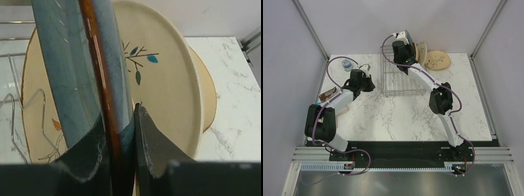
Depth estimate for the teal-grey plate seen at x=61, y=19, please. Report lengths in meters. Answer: 0.136
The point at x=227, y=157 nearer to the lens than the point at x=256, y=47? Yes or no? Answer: yes
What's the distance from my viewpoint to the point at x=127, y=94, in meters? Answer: 0.114
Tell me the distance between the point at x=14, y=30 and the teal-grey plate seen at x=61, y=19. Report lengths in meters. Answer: 0.263
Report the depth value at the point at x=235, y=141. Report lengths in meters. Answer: 0.500
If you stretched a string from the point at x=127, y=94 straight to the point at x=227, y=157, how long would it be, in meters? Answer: 0.409
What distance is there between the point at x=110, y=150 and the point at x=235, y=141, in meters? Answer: 0.453
